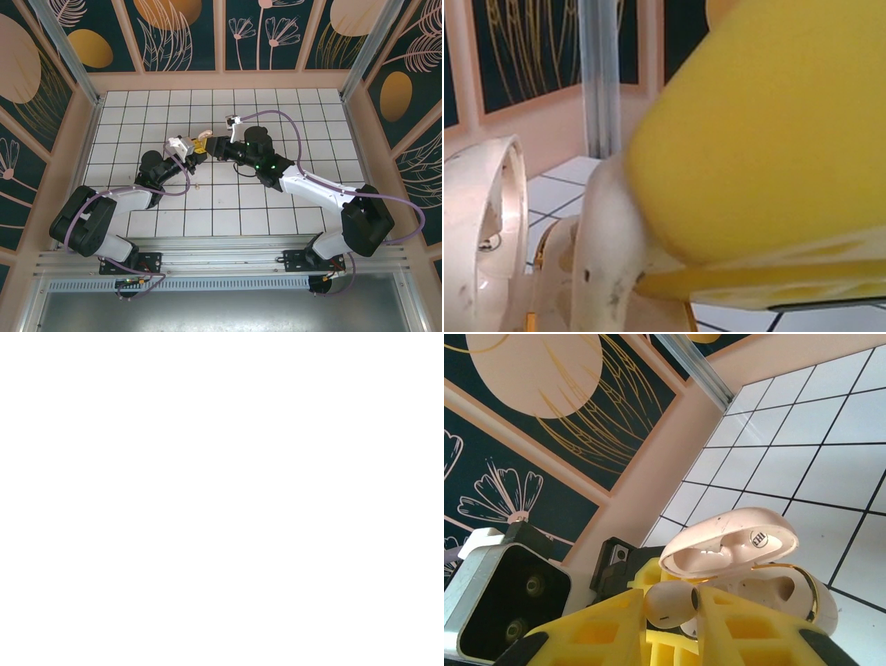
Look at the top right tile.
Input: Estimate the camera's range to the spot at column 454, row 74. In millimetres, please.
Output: 622 millimetres.
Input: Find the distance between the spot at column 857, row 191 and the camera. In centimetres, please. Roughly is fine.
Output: 5 centimetres.
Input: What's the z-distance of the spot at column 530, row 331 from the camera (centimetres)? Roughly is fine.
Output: 7 centimetres.
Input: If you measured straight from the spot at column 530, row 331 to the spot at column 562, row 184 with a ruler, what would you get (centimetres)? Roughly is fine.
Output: 70 centimetres.
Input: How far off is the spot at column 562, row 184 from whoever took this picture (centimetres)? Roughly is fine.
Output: 75 centimetres.
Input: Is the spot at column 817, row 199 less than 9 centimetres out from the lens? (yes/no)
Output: Yes.
